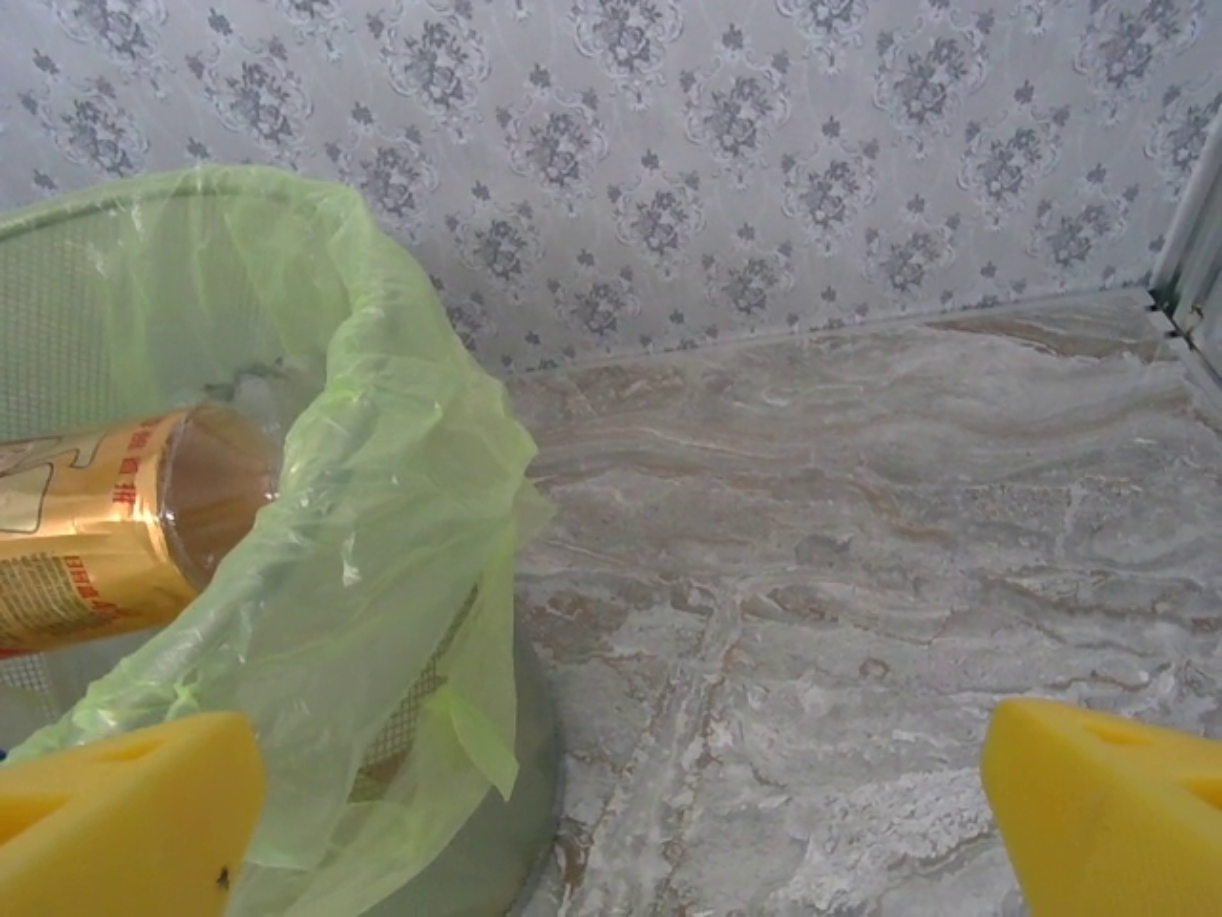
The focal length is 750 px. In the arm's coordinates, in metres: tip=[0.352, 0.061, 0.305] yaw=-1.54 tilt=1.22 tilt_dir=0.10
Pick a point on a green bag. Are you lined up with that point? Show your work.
Green bag: pixel (384, 575)
Where the gripper would land if lowered vertically: below the picture
Error right in the picture ≈ -0.051 m
Error up in the picture ≈ 0.047 m
Picture right, in the arm's axes = (cos(yaw), sin(yaw)) = (cos(-1.54), sin(-1.54)) = (0.031, -1.000)
Picture up, in the arm's axes = (-sin(yaw), cos(yaw)) = (1.000, 0.031)
Move = error right × picture right + error up × picture up = -0.051 × (0.031, -1.000) + 0.047 × (1.000, 0.031) = (0.045, 0.052) m
New position = tip + move = (0.352, 0.061) + (0.045, 0.052) = (0.397, 0.113) m
Length of the move = √(0.045² + 0.052²) = 0.069 m
Lined up (within 0.02 m)? 0.069 ≥ 0.02, so no
